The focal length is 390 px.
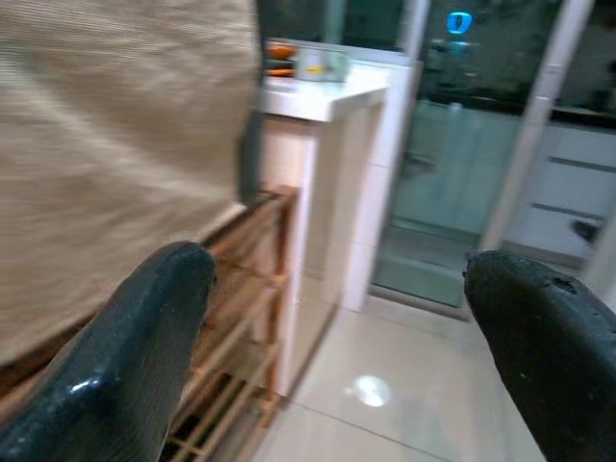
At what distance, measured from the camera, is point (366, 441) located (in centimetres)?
90.0

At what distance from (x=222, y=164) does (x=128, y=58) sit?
0.590ft

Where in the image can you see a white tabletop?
(326, 90)

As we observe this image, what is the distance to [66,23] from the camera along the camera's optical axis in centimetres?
25.3

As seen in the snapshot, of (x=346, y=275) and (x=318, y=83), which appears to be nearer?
(x=318, y=83)

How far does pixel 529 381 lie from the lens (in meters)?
0.077

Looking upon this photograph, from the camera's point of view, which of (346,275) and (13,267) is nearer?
(13,267)

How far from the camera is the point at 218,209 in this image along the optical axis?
47.7 centimetres

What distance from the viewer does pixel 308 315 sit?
919 mm

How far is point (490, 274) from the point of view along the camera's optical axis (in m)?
0.088

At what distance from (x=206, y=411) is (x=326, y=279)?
0.431 meters

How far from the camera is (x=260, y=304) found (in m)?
0.714

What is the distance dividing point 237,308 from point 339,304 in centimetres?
65.3

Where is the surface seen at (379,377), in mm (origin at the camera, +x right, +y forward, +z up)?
(196, 1051, -406)

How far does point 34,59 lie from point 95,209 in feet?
0.358

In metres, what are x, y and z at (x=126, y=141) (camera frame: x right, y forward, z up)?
(-0.146, 0.318, 0.069)

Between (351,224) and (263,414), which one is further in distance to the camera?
(351,224)

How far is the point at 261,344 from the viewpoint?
0.798 m
